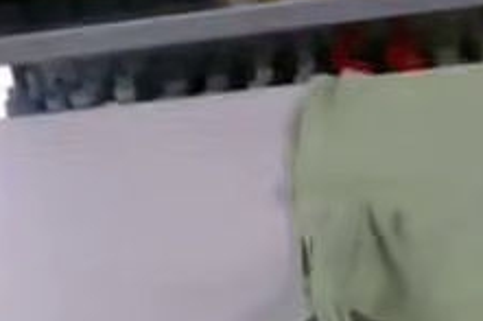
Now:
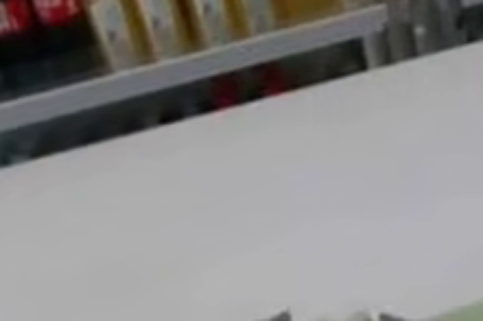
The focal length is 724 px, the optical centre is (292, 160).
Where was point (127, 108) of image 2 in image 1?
[241, 44]
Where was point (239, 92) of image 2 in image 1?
[360, 44]
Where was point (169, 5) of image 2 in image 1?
out of view
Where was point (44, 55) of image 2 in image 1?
out of view
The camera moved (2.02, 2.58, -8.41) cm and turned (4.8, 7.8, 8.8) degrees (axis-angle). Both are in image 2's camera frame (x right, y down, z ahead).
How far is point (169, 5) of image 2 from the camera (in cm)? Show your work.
In image 1: out of view, so can't triangulate
Depth by eye ≈ 105.3 cm
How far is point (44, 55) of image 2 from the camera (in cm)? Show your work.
In image 1: out of view, so can't triangulate
Depth by eye ≈ 106.2 cm
